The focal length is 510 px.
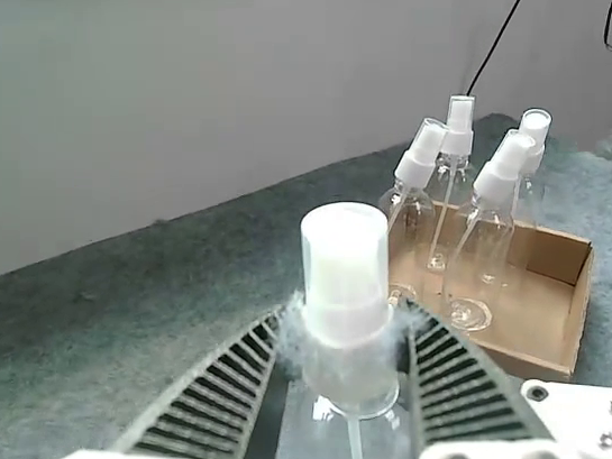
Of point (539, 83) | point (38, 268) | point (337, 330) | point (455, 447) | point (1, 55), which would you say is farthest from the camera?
point (539, 83)

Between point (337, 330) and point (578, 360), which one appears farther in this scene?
point (578, 360)

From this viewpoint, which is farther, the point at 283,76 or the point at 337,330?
the point at 283,76

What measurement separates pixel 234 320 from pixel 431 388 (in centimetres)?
30.6

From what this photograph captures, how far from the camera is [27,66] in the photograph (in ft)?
1.249

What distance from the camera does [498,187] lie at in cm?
31.7

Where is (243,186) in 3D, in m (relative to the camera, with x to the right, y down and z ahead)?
(-0.067, -0.045, 0.542)

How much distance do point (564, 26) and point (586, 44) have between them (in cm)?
8.2

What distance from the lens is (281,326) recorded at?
121 millimetres

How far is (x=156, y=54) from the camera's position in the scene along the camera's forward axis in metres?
0.429

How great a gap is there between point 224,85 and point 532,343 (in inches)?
13.51

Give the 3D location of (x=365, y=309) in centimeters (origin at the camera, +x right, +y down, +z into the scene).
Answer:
(1.3, 1.7, 11.0)

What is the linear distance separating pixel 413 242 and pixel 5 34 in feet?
1.163

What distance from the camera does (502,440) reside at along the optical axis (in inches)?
3.13

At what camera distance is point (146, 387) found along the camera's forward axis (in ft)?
1.103

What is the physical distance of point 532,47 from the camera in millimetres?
706

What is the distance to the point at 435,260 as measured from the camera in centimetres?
44.4

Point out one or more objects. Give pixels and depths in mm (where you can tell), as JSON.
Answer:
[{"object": "clear bottles", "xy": [477, 254]}, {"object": "cardboard box", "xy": [562, 258], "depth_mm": 409}]
